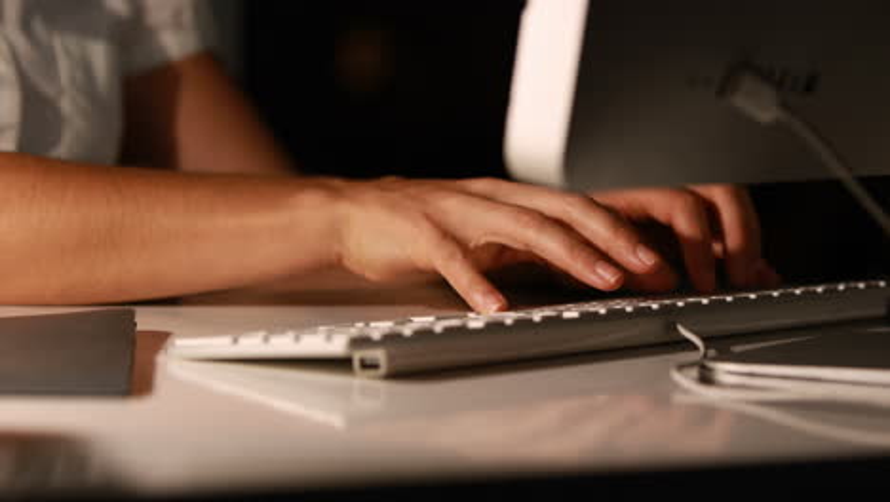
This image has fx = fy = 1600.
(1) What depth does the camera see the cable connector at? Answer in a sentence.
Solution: The depth is 75.8 centimeters.
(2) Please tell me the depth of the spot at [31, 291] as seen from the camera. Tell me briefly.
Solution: Maybe 83.9 centimeters.
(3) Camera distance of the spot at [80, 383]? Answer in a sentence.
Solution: That's 65.5 centimeters.
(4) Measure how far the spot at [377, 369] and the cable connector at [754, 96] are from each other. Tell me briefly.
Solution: Just about 22.7 centimeters.
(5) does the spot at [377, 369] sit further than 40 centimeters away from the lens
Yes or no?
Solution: yes
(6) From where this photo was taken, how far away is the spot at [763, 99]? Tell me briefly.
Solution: Depth: 76.2 centimeters.
